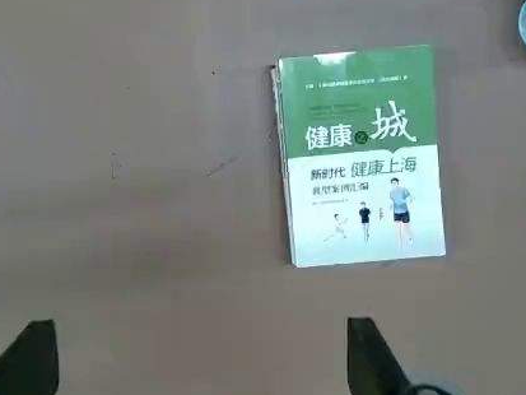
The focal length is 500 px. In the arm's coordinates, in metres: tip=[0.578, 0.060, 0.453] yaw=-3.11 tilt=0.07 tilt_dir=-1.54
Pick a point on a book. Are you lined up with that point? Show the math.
Book: at (357, 136)
Going straight down, the gripper lands at: (227, 176)
Error right in the picture ≈ 0.147 m
Error up in the picture ≈ 0.047 m
Picture right, in the arm's axes = (cos(yaw), sin(yaw)) = (cos(-3.11), sin(-3.11)) = (-1.000, -0.032)
Picture up, in the arm's axes = (-sin(yaw), cos(yaw)) = (0.032, -1.000)
Move = error right × picture right + error up × picture up = 0.147 × (-1.000, -0.032) + 0.047 × (0.032, -1.000) = (-0.145, -0.052) m
Target = tip + move = (0.578, 0.060) + (-0.145, -0.052) = (0.433, 0.008) m
Distance to move = √((-0.145)² + (-0.052)²) = 0.154 m
Lined up (within 0.02 m)? 0.154 ≥ 0.02, so no
